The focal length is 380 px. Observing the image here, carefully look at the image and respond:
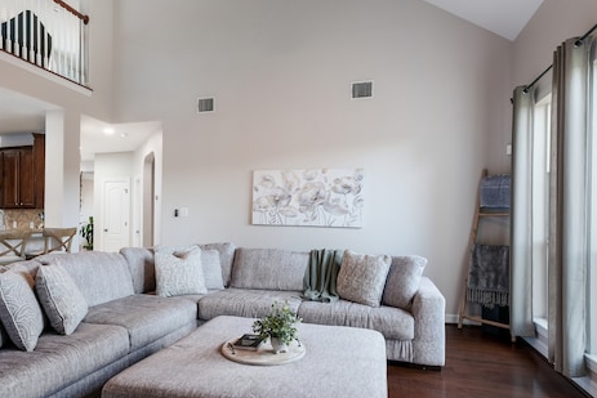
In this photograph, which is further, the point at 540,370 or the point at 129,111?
the point at 129,111

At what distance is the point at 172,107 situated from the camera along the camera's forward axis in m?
5.27

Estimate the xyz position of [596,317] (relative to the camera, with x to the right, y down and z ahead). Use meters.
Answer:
(1.99, 0.81, 2.76)

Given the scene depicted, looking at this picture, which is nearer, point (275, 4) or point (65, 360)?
point (65, 360)

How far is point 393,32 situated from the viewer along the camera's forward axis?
15.2 ft

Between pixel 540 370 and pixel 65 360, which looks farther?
pixel 540 370

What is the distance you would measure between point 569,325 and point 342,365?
1.78m

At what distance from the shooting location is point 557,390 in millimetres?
2775

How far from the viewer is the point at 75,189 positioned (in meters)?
5.06

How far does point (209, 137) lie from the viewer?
510 centimetres

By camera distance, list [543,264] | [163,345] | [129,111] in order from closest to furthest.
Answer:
[163,345]
[543,264]
[129,111]

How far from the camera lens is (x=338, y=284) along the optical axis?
360 centimetres

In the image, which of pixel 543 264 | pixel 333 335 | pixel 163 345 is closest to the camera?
pixel 333 335

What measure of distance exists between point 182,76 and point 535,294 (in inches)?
190

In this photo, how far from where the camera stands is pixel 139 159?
7448 mm

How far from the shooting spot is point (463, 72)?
449cm

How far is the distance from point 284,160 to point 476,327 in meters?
2.87

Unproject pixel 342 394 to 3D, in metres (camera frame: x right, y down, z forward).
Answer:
(0.17, 0.80, 1.55)

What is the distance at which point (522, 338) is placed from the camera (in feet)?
12.4

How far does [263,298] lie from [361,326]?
0.90m

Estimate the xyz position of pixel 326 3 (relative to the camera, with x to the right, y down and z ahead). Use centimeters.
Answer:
(31, -234, 482)

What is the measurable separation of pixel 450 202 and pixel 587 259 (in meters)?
1.78

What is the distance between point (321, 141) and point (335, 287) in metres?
1.89
